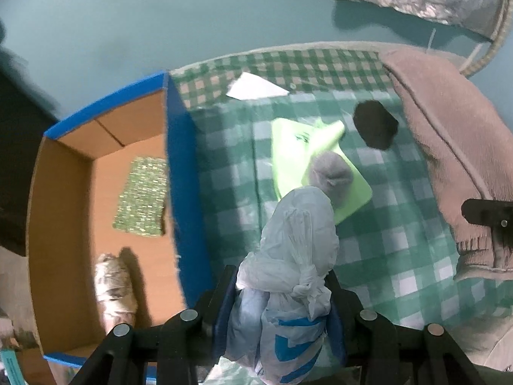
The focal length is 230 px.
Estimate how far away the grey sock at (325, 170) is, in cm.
25.8
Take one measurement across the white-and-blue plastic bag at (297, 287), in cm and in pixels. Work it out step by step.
Actual span: about 3.9 cm
Endpoints: (237, 276), (330, 293)
Span in the image = sqrt((330 - 237)^2 + (293 - 276)^2) = 95 px
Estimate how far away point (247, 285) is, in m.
0.092
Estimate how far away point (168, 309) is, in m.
0.246
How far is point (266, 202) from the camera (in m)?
0.284
